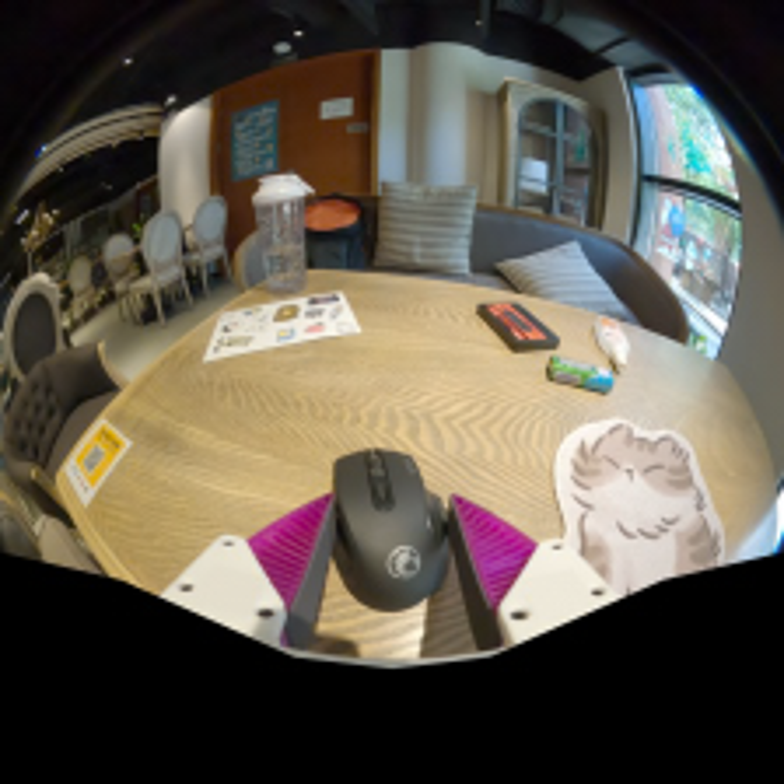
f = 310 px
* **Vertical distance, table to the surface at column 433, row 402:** 0 millimeters
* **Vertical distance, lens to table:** 196 millimeters
